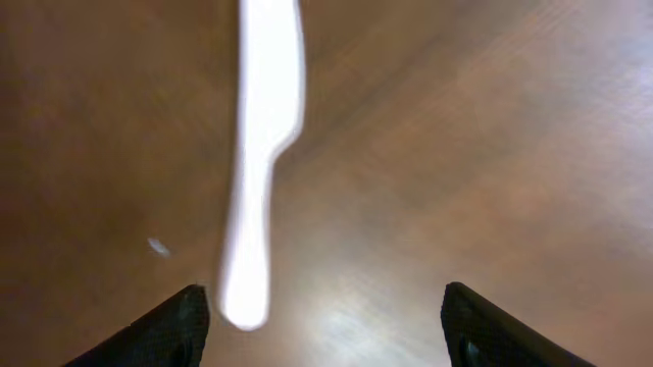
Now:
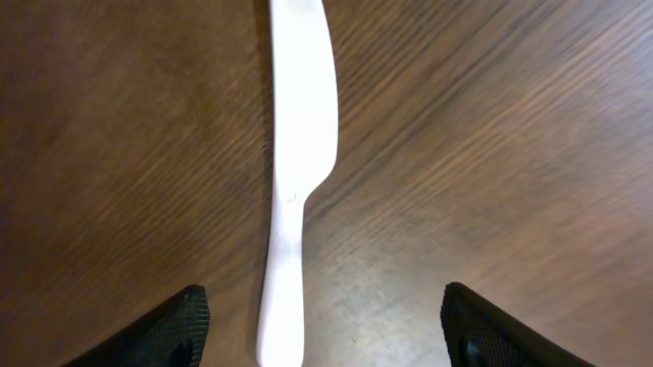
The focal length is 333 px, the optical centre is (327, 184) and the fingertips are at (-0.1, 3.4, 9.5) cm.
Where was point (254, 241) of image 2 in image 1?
[215, 192]
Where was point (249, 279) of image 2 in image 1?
[211, 232]
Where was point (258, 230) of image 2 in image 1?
[221, 185]
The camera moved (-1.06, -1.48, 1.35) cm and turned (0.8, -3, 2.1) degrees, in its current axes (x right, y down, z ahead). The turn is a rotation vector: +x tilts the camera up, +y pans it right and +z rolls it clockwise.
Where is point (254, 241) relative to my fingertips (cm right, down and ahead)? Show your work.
In image 1: (215, 192)
Lens distortion: small
With the camera's turn undone = (215, 192) rotated by (-0.8, 3, -2.1) degrees = (234, 200)
Shift in y = 200 - 241 = -41 px
Pixels from centre = 200 - 184 = 16 px
Depth = (focal length × move down - pixels from centre × move ahead) / shift = (333 × (-1.48) - 16 × 1.35) / (-41) = (-492.84 - 21.6) / (-41) = -514.44 / (-41) = 12.5 cm
Right of the camera = (x - centre x) × depth / focal length = (254 - 327) × 12.5 / 333 = -2.7 cm
Down from the camera = (y - centre y) × depth / focal length = (241 - 184) × 12.5 / 333 = 2.1 cm
From the fingertips = (right, down, depth) - fingertips = (-2.7, 2.1, 12.5) - (-0.1, 3.4, 9.5) = (-2.6, -1.3, 3.0) cm
If I closed now, would that point be between the fingertips? no
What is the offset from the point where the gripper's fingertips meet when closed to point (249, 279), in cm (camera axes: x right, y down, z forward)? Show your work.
In image 1: (211, 232)
Lens distortion: small
With the camera's turn undone = (211, 232) rotated by (-0.8, 3, -2.1) degrees = (232, 240)
Shift in y = 240 - 279 = -39 px
Pixels from centre = 240 - 184 = 56 px
Depth = (focal length × move down - pixels from centre × move ahead) / shift = (333 × (-1.48) - 56 × 1.35) / (-39) = (-492.84 - 75.6) / (-39) = -568.44 / (-39) = 14.6 cm
Right of the camera = (x - centre x) × depth / focal length = (249 - 327) × 14.6 / 333 = -3.4 cm
Down from the camera = (y - centre y) × depth / focal length = (279 - 184) × 14.6 / 333 = 4.2 cm
From the fingertips = (right, down, depth) - fingertips = (-3.4, 4.2, 14.6) - (-0.1, 3.4, 9.5) = (-3.3, 0.8, 5.1) cm
If I closed now, would that point be between the fingertips? no
